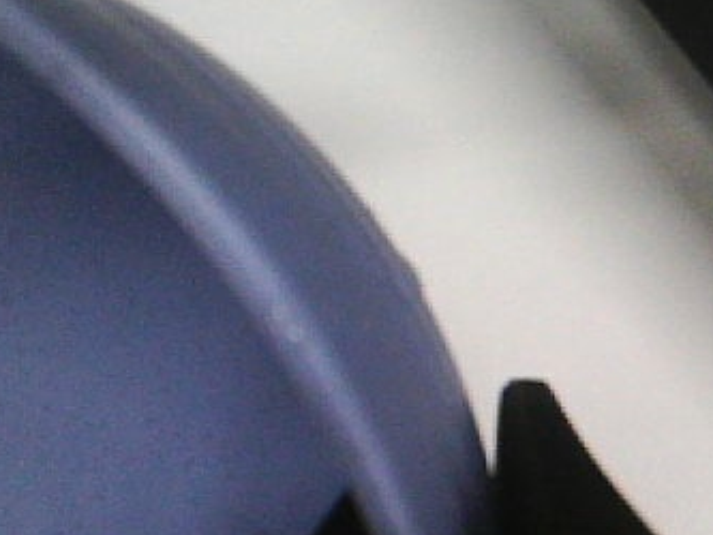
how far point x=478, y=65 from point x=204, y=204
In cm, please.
22.4 centimetres
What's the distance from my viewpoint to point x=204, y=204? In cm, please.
8.2 centimetres
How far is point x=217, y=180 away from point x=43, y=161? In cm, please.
5.9 centimetres
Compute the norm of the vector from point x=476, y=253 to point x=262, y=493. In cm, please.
20.2 centimetres
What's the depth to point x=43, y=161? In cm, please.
13.6 centimetres
